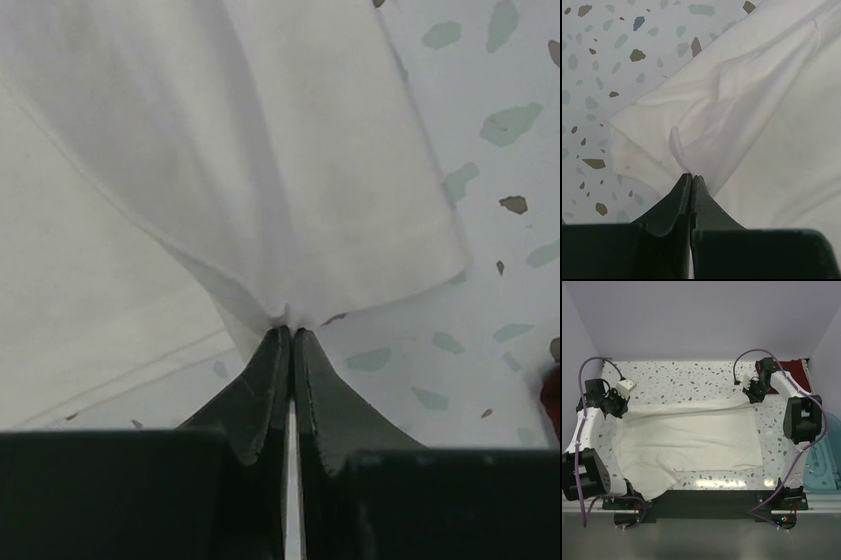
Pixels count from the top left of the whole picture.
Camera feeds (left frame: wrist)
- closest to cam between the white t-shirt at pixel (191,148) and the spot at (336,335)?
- The white t-shirt at pixel (191,148).
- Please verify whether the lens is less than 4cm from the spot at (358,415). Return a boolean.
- false
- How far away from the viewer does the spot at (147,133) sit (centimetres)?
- Close to 16.9cm.
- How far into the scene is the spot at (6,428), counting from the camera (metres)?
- About 0.213m from the camera.
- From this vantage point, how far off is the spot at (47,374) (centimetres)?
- 20.3cm from the camera.
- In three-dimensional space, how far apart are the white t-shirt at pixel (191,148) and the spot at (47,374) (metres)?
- It comes to 0.103m.
